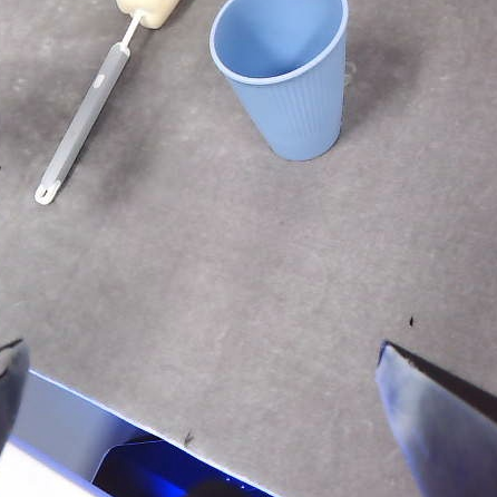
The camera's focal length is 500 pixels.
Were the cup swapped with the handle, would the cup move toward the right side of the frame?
No.

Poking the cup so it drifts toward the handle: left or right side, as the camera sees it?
Right.

